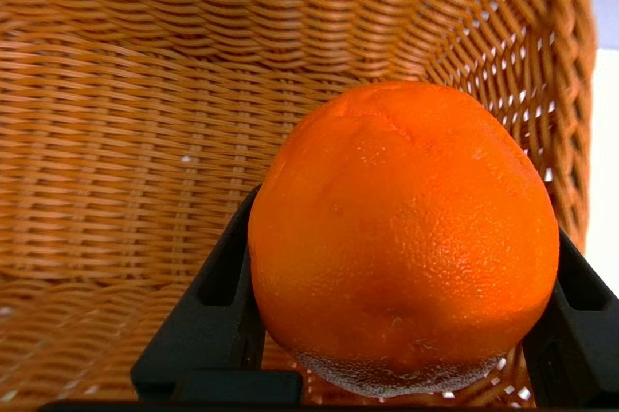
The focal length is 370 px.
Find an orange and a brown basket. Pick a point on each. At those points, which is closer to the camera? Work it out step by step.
Orange: pixel (404, 232), depth ≈ 6.5 cm
Brown basket: pixel (150, 93), depth ≈ 18.6 cm
Compare the depths: 6.5 < 18.6
Answer: orange
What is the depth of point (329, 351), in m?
0.073
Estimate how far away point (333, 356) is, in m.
0.074
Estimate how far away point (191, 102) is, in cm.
18.9
